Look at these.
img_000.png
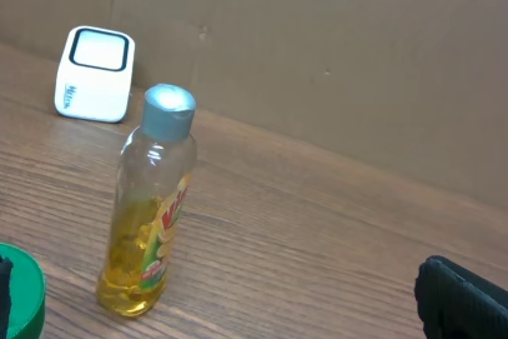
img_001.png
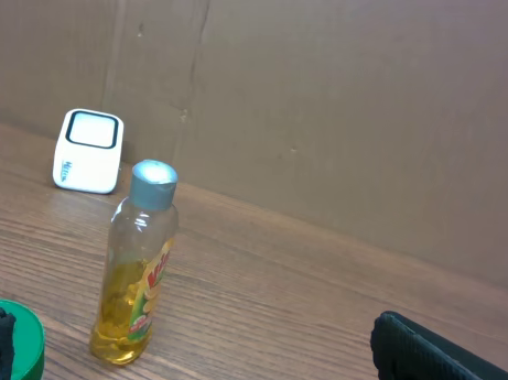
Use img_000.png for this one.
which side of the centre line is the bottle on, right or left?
left
